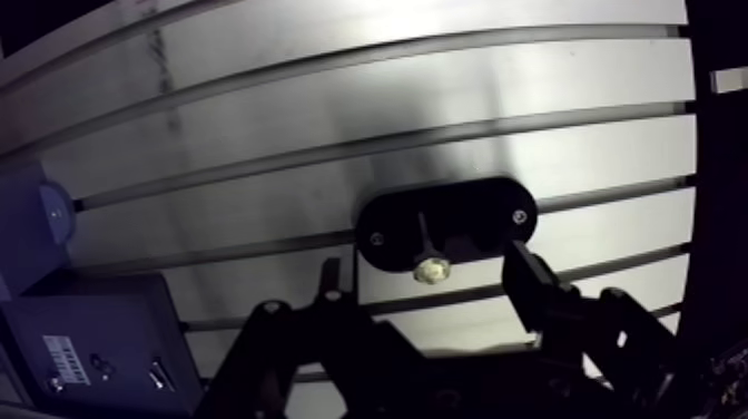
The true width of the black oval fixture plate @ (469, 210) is 44mm.
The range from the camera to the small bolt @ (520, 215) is 227mm.
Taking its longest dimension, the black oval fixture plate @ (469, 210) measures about 104mm.
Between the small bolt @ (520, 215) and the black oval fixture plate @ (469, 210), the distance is 30mm.
